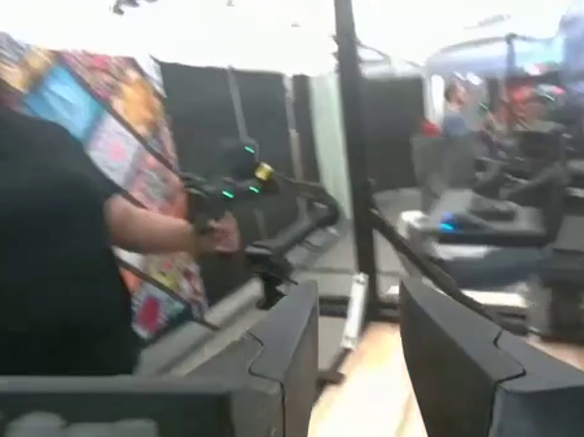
Input: Need depth of the surface at (176, 309) from the camera. Tell me briefly.
Output: Looks like 274 centimetres.
Input: What's the spatial distance between the surface at (176, 309) and the surface at (104, 153)? Tell me briefly.
Output: They're about 107 centimetres apart.
Input: Roughly how far is the surface at (144, 21) from the surface at (66, 67) in the actual scene? Tell me briefly.
Output: Just about 99 centimetres.
Input: What's the camera depth reading for the surface at (144, 21)? Tell me briefly.
Output: The surface at (144, 21) sits about 284 centimetres away.
Input: What's the depth of the surface at (66, 67) in this frame? Tell me briefly.
Output: That's 205 centimetres.
